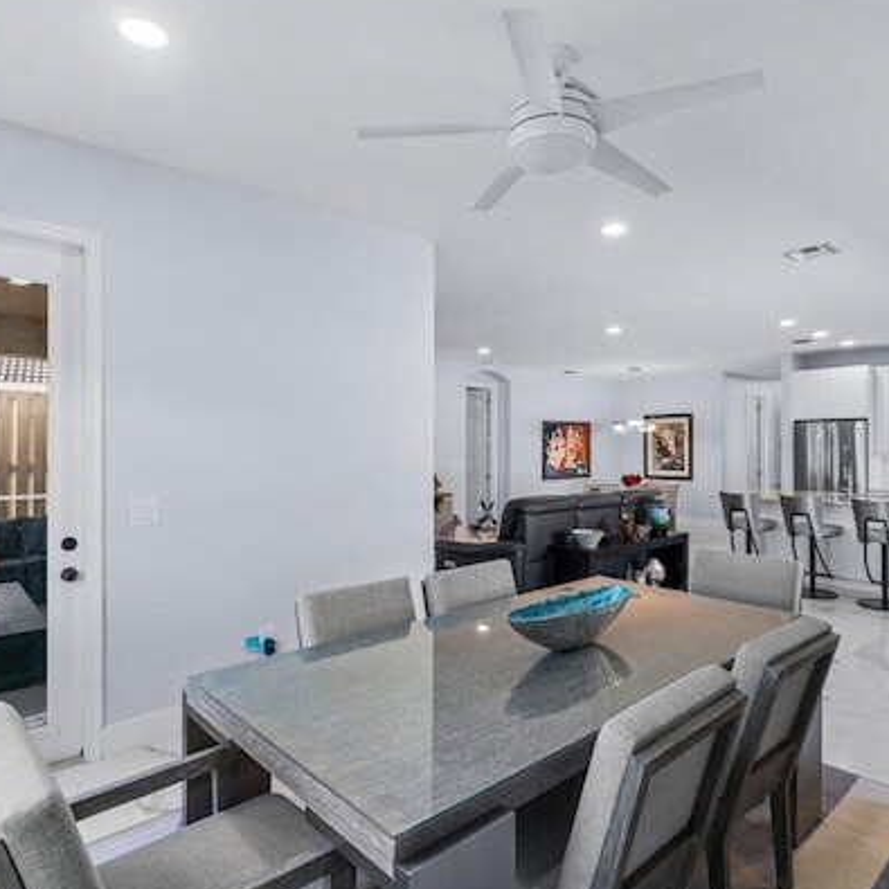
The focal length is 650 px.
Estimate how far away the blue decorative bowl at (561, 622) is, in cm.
190.4
